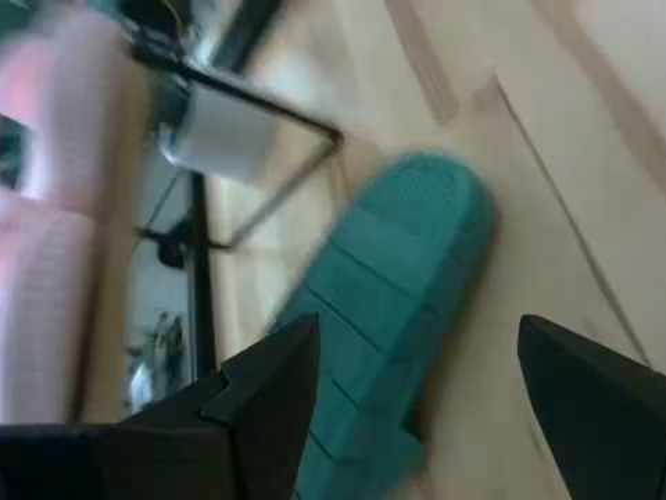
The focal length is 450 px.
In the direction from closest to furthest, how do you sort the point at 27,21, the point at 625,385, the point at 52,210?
the point at 625,385 → the point at 52,210 → the point at 27,21

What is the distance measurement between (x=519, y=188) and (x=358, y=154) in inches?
5.46

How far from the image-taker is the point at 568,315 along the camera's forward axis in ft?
0.592

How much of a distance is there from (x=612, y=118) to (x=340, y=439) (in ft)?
0.589

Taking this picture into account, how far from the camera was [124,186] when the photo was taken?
184mm

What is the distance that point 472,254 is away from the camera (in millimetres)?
198

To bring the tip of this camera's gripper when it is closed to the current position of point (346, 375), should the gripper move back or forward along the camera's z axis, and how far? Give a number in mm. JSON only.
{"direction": "forward", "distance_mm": 97}

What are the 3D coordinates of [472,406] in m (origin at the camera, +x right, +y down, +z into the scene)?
(0.068, 0.076, 0.211)

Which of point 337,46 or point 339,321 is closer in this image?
point 339,321

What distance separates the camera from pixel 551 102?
20.3 cm

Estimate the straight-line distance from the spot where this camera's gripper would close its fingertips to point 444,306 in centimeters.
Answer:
9.3

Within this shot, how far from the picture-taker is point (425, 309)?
0.633 feet

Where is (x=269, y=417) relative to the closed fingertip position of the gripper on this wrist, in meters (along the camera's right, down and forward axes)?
(-0.031, 0.006, -0.036)

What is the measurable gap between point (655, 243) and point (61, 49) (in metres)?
0.239

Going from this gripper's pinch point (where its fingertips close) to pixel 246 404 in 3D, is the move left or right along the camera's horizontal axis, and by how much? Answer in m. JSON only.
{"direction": "left", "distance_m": 0.034}

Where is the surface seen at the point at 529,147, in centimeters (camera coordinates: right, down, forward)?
(9.5, -4.9, 20.9)

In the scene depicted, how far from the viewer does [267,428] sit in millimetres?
71

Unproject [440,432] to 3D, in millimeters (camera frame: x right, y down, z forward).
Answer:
(55, 93, 223)

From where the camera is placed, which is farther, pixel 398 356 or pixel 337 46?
pixel 337 46

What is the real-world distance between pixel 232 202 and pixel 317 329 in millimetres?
408

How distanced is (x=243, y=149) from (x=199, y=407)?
1.268ft

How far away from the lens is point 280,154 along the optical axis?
421 millimetres

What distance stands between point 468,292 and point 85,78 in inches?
7.48

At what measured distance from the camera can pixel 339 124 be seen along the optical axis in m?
0.350

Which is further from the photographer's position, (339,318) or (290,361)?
(339,318)

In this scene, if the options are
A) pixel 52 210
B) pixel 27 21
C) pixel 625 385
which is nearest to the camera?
pixel 625 385

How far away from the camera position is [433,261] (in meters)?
0.193
